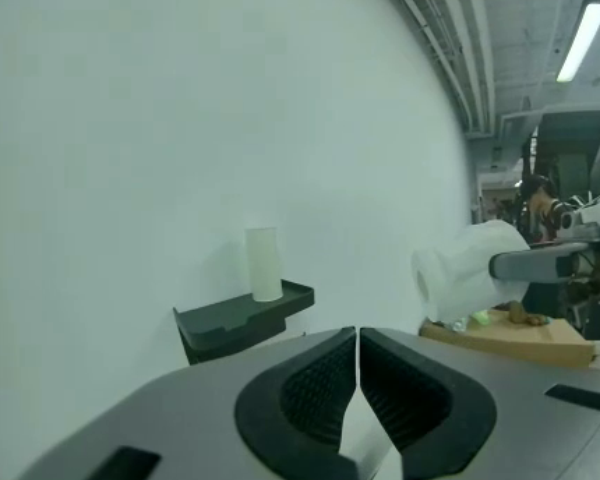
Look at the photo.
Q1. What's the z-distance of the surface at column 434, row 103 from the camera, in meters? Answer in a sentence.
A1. The depth of the surface at column 434, row 103 is 1.218 m.

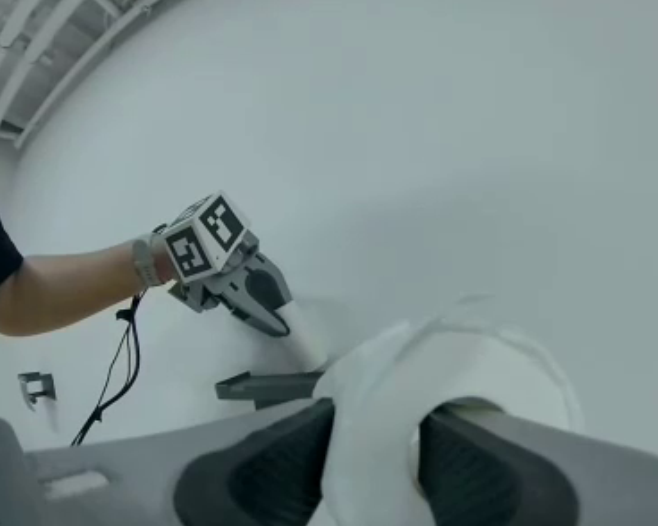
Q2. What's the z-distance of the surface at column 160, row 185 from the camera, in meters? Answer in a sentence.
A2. The depth of the surface at column 160, row 185 is 0.610 m.

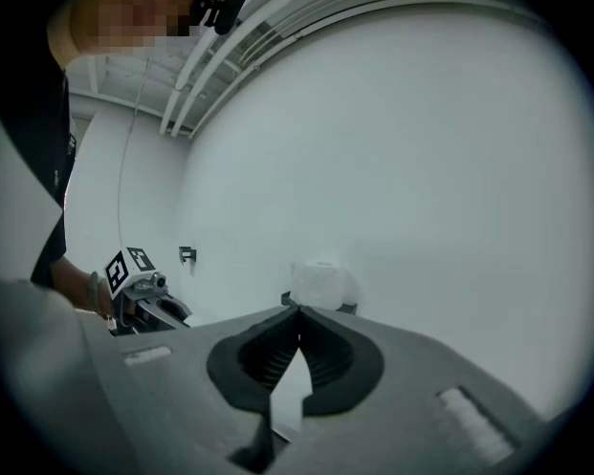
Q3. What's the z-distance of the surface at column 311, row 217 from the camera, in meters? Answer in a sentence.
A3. The depth of the surface at column 311, row 217 is 0.429 m.

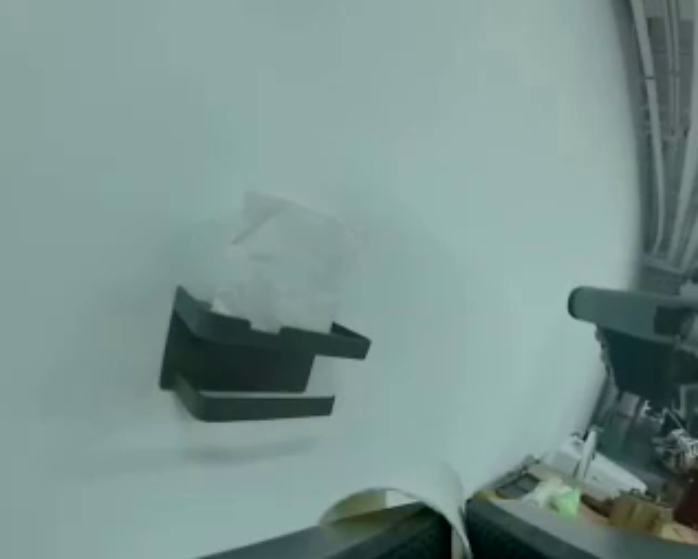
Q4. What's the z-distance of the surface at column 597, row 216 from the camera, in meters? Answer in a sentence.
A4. The depth of the surface at column 597, row 216 is 1.188 m.

